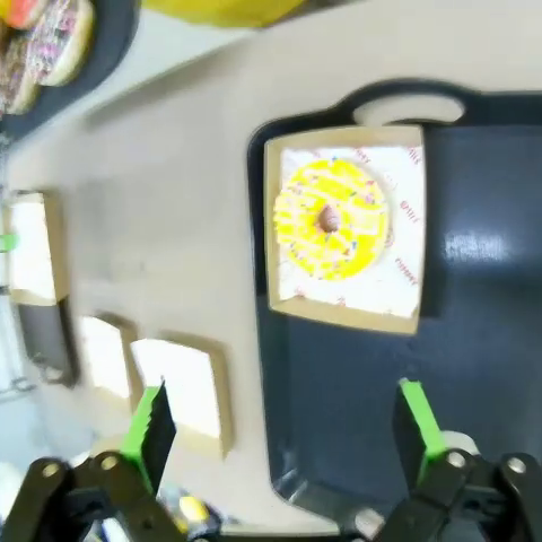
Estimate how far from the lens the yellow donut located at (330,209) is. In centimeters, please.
30.5 cm
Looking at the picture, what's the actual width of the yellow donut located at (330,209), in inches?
3.5 in
